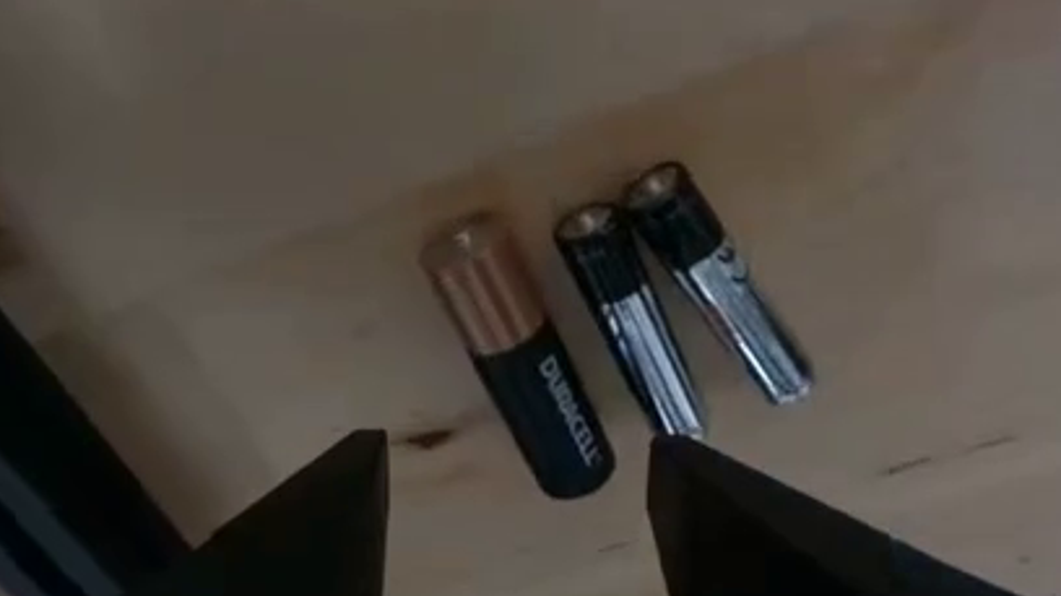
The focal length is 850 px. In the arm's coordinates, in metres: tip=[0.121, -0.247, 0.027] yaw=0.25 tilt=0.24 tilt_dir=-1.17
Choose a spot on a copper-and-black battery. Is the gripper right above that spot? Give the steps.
Copper-and-black battery: at (469, 258)
Going straight down, the gripper lands at: (498, 361)
Gap right in the image: about -0.004 m
Gap up in the image: about 0.016 m
Image right, in the arm's axes = (cos(yaw), sin(yaw)) = (cos(0.25), sin(0.25)) = (0.969, 0.247)
Image up, in the arm's axes = (-sin(yaw), cos(yaw)) = (-0.247, 0.969)
Move = gap right * image right + gap up * image up = -0.004 * (0.969, 0.247) + 0.016 * (-0.247, 0.969) = (-0.008, 0.015) m
New position = tip + move = (0.121, -0.247) + (-0.008, 0.015) = (0.113, -0.232) m
Distance to move = sqrt((-0.008)^2 + 0.015^2) = 0.017 m
Lined up (within 0.02 m)? 0.017 < 0.02, so yes
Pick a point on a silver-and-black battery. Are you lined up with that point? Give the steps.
Silver-and-black battery: at (672, 212)
Going straight down, the gripper lands at: (498, 361)
Gap right in the image: about 0.024 m
Gap up in the image: about 0.023 m
Image right, in the arm's axes = (cos(yaw), sin(yaw)) = (cos(0.25), sin(0.25)) = (0.969, 0.247)
Image up, in the arm's axes = (-sin(yaw), cos(yaw)) = (-0.247, 0.969)
Move = gap right * image right + gap up * image up = 0.024 * (0.969, 0.247) + 0.023 * (-0.247, 0.969) = (0.018, 0.028) m
New position = tip + move = (0.121, -0.247) + (0.018, 0.028) = (0.139, -0.219) m
Distance to move = sqrt(0.018^2 + 0.028^2) = 0.033 m
Lined up (within 0.02 m)? 0.033 >= 0.02, so no
